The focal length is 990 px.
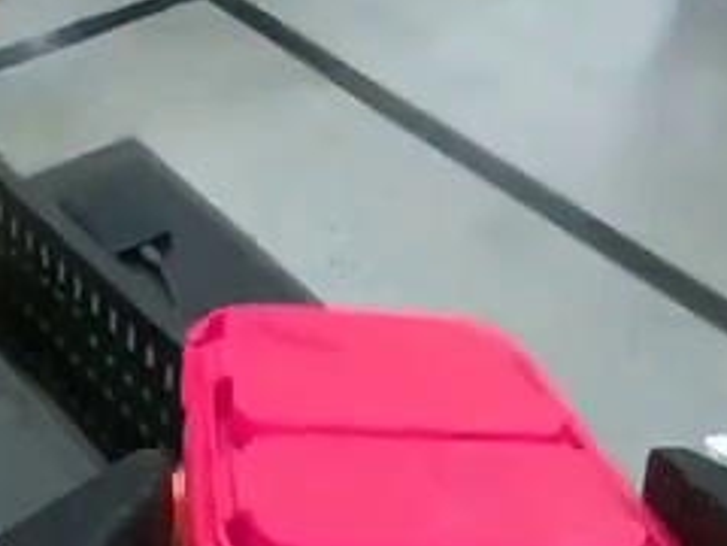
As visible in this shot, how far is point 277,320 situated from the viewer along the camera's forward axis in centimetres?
11.6

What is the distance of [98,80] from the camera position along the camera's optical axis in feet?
6.203

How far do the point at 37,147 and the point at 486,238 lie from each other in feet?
2.621

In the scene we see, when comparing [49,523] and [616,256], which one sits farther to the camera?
[616,256]

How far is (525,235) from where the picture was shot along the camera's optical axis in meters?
1.645

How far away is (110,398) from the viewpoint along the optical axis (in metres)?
0.221

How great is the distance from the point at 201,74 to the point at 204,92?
6.4 cm

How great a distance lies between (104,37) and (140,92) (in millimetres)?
218

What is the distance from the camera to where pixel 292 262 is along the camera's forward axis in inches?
60.80

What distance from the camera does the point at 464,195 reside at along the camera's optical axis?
1710 millimetres

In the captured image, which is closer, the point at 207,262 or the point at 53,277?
the point at 53,277

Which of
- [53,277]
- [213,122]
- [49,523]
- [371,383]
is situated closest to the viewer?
[49,523]

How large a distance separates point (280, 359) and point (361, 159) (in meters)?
1.675

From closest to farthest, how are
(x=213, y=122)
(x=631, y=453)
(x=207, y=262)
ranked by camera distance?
(x=207, y=262) < (x=631, y=453) < (x=213, y=122)

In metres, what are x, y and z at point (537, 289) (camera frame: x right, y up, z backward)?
(0.268, -0.028, -1.545)

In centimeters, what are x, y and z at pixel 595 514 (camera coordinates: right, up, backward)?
(2.1, -2.2, -9.1)

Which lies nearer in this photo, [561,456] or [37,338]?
[561,456]

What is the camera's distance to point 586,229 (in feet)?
5.488

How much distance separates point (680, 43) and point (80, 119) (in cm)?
127.5

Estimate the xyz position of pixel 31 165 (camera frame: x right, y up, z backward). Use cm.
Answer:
(-57.6, 18.5, -167.8)

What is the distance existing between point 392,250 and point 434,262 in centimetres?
7.2

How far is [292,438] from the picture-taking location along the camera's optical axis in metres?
0.094

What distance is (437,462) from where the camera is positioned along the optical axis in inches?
3.69
